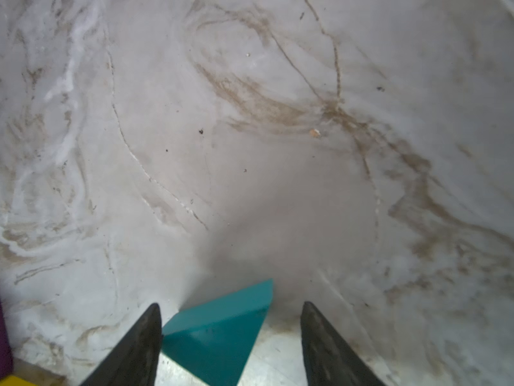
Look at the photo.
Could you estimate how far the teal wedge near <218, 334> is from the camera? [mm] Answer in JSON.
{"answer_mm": 88}
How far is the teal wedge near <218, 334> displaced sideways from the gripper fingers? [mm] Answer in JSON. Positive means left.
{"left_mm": 6}
